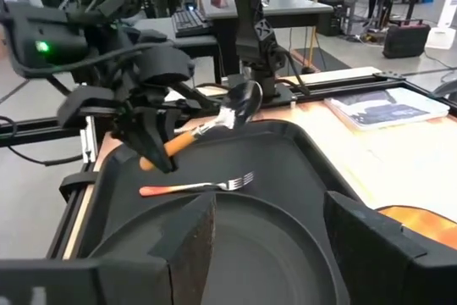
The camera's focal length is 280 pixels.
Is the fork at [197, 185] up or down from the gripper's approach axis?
It's down in the gripper's frame.
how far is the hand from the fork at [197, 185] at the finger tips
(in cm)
32.3 cm from the fingertips.
